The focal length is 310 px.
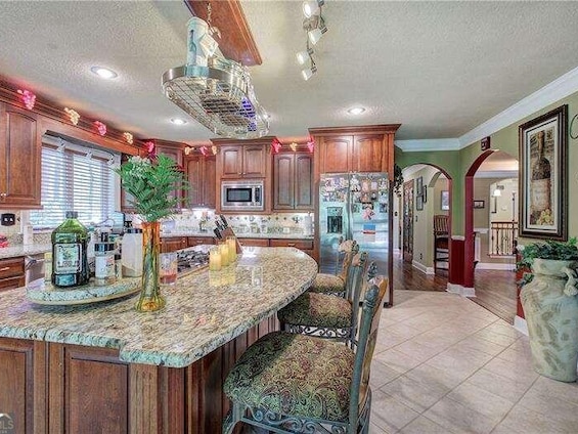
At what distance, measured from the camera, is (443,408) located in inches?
78.8

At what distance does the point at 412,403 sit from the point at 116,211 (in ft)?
15.3

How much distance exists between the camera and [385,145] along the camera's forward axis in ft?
13.9

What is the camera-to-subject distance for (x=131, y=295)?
1.34 meters

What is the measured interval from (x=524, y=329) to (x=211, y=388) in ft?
11.6

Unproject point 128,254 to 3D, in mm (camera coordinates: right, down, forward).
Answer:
(-763, 177, 1424)

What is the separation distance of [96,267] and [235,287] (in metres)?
0.61

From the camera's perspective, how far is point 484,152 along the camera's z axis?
4227mm

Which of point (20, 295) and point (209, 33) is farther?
point (209, 33)

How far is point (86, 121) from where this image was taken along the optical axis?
377cm

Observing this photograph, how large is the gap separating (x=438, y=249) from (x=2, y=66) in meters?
7.28

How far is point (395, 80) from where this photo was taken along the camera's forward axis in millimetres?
2784

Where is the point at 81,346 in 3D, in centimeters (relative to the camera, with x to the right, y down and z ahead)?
(-68, 43, 98)

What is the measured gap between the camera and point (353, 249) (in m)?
2.19

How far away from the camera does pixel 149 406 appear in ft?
2.97

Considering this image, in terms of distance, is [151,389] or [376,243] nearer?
[151,389]

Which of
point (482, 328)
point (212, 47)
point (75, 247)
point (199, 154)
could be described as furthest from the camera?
point (199, 154)

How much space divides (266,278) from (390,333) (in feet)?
7.07

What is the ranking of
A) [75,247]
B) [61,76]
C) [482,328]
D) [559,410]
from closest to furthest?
[75,247] → [559,410] → [61,76] → [482,328]

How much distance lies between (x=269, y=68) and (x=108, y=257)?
6.45ft

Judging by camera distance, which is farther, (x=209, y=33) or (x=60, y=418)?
(x=209, y=33)

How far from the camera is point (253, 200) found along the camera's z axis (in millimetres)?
4962

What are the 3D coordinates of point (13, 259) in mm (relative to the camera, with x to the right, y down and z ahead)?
(-2461, 379, 2647)
